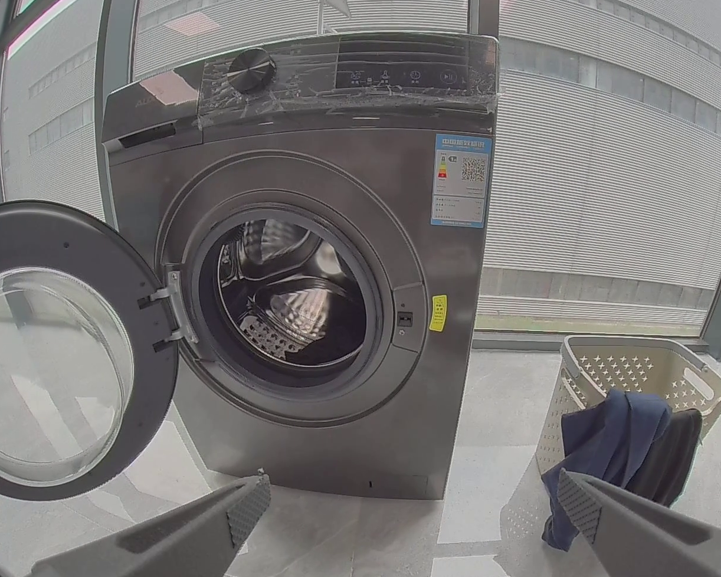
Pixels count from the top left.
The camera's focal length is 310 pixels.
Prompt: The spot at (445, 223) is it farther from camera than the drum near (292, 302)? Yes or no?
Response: No

